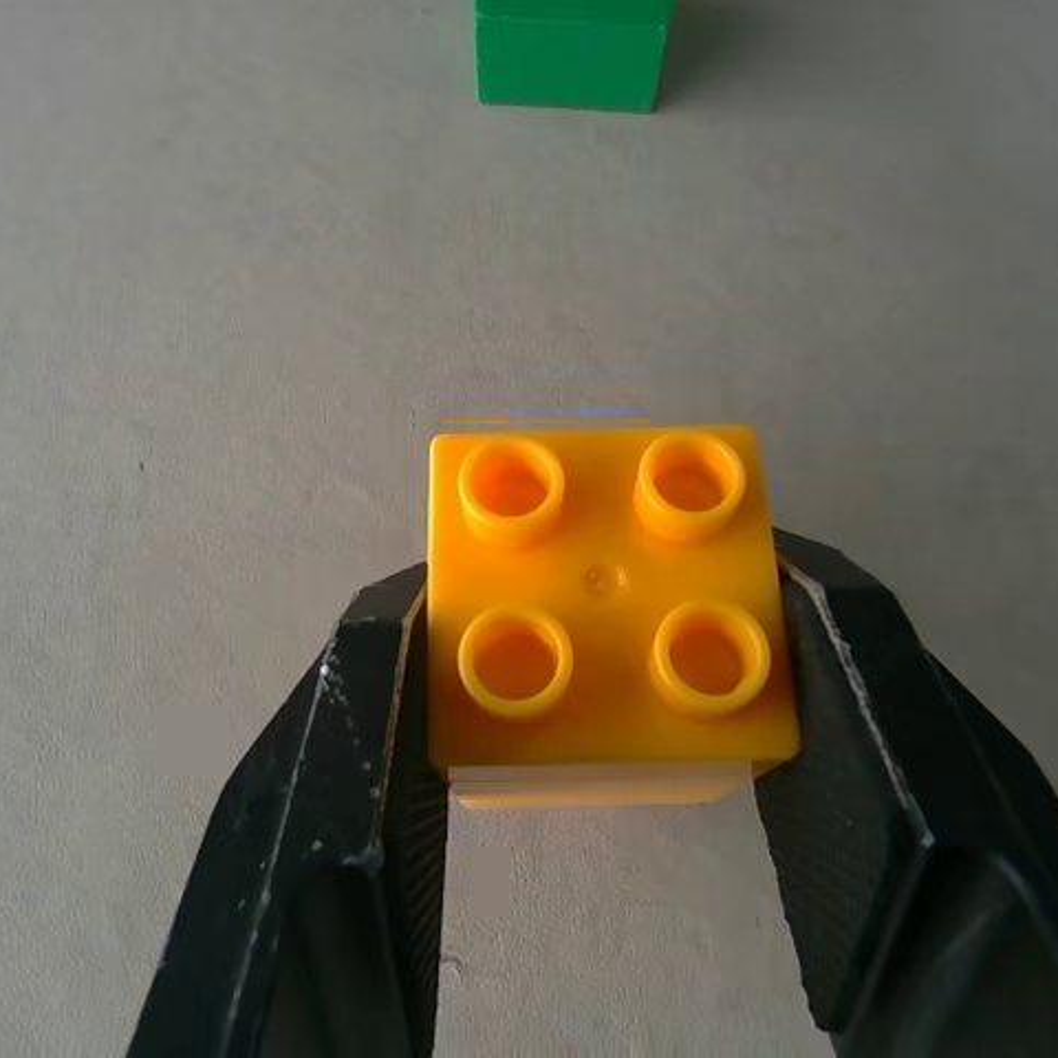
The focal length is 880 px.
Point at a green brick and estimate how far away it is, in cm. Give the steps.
Position in the image: (545, 54)
Endpoints: (477, 56), (662, 56)
Span in the image = 662 − 477 = 185 px
Physical span ≈ 3.4 cm
Depth = focal length × physical span / span in the image = 880 × 3.4 / 185 = 16.2 cm
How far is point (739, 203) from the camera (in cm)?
16.4
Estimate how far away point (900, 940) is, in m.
0.06
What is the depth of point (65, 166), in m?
0.17
